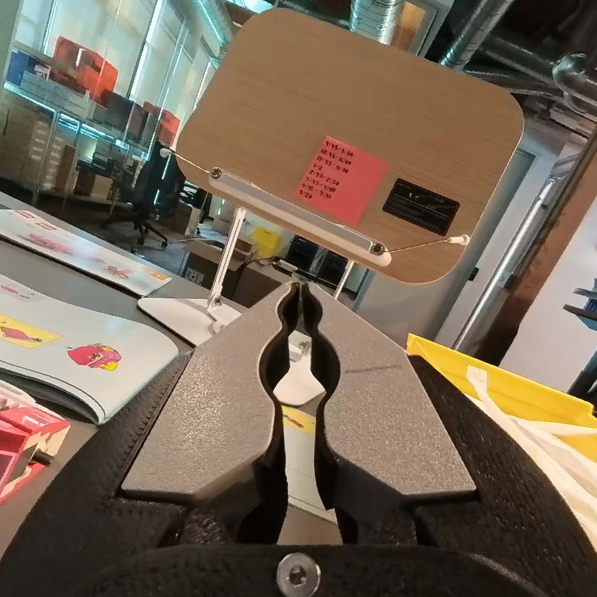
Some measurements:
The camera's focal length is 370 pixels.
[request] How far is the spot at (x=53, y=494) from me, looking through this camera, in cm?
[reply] The depth is 6.3 centimeters.
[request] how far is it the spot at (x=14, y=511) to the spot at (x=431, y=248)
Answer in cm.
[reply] Best guess: 37.2 centimeters.
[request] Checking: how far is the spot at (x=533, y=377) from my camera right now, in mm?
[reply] Somewhere near 4213 millimeters.
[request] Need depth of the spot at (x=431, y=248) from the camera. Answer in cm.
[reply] 38.3 centimeters.
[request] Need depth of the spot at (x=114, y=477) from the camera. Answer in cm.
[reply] Estimated at 6.6 centimeters.
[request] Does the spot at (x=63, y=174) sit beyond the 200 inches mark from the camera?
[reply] No
